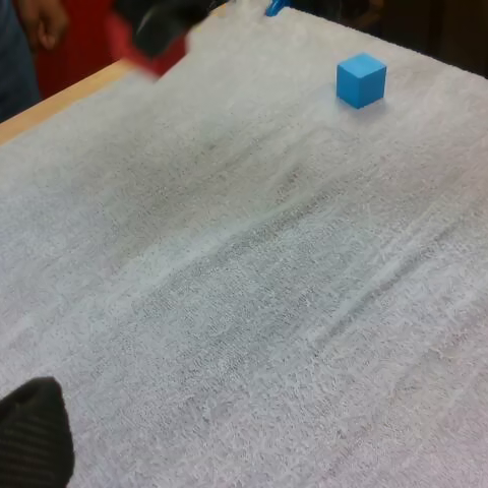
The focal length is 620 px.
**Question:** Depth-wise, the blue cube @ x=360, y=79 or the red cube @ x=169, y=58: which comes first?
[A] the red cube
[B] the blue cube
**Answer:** A

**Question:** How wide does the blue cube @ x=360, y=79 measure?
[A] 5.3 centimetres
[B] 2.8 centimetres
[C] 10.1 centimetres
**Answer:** A

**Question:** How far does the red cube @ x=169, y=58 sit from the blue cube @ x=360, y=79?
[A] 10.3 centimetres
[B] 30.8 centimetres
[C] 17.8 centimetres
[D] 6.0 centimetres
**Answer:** B

